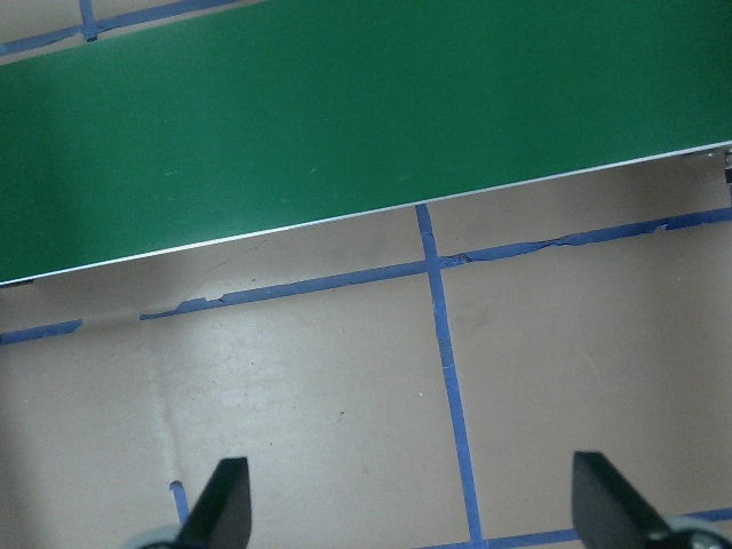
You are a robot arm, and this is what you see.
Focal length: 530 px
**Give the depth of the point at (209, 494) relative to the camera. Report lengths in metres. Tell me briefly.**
Around 0.124 m.

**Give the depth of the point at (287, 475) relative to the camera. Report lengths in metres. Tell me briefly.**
Around 0.453 m.

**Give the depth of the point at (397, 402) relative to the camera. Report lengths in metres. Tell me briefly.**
Around 0.440 m.

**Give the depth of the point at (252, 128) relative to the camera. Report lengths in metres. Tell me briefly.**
Around 0.362 m.

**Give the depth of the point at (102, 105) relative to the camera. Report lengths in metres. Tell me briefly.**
Around 0.370 m.

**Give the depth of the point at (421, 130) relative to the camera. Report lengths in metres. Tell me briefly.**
Around 0.352 m.

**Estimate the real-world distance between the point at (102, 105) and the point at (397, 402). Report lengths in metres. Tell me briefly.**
Around 0.314 m.

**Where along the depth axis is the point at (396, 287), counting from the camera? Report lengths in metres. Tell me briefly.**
0.432 m.

